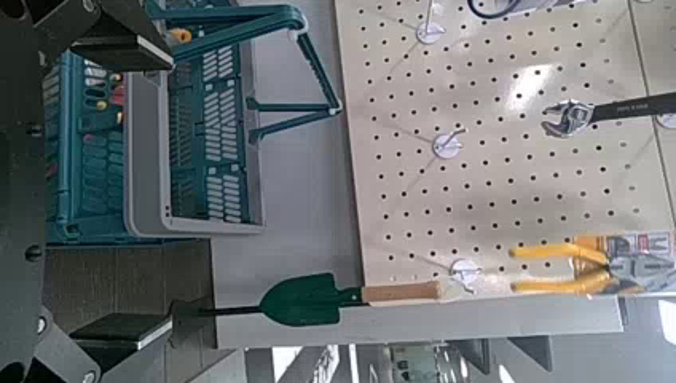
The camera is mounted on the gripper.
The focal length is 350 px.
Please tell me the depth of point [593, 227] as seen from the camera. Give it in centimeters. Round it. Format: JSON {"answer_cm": 45}
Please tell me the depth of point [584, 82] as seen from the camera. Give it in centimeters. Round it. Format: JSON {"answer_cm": 46}
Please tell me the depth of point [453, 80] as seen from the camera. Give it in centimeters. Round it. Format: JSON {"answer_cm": 50}
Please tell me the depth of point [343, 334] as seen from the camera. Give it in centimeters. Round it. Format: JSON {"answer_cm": 52}
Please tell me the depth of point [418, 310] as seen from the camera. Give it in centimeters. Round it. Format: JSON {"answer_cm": 50}
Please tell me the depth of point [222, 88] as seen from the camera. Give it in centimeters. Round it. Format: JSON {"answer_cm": 46}
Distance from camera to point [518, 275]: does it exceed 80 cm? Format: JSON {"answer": false}
